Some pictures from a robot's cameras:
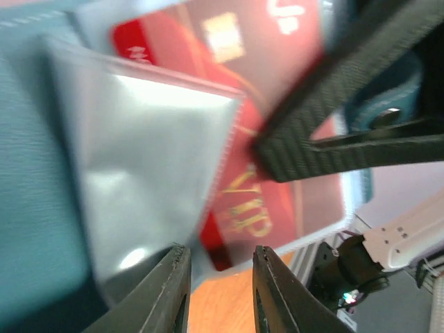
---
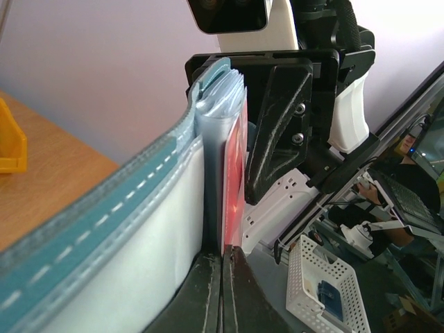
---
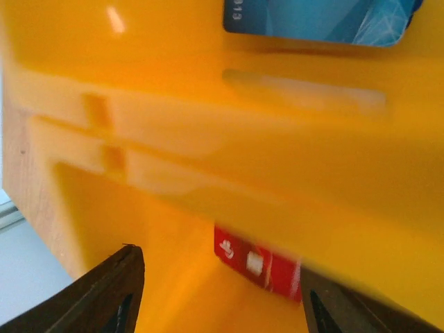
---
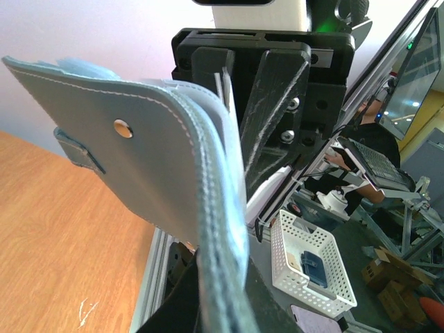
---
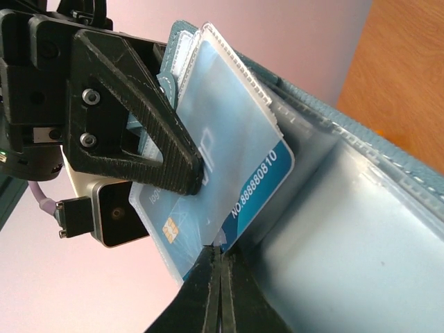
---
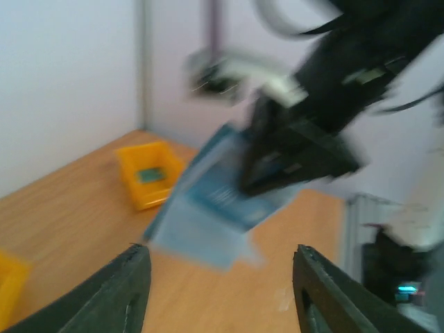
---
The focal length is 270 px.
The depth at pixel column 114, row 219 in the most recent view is 57.8cm.
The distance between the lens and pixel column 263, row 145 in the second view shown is 13.3cm.
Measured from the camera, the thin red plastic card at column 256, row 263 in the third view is 13.5cm away.
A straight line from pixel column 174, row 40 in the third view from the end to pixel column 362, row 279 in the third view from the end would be 318.0cm long.
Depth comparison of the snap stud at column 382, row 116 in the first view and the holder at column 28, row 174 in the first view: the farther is the snap stud.
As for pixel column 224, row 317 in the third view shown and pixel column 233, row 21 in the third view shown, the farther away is pixel column 224, row 317 in the third view shown.
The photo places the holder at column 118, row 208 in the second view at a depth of 5.2cm.
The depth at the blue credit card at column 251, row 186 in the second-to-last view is 8.1cm.
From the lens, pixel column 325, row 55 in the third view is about 8.5cm away.
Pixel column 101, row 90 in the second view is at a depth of 74.5cm.
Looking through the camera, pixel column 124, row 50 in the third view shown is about 7.1cm away.
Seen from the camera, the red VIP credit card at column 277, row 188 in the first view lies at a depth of 9.1cm.
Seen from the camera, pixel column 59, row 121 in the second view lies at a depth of 78.5cm.
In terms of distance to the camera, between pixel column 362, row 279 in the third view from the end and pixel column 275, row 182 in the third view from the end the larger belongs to pixel column 362, row 279 in the third view from the end.
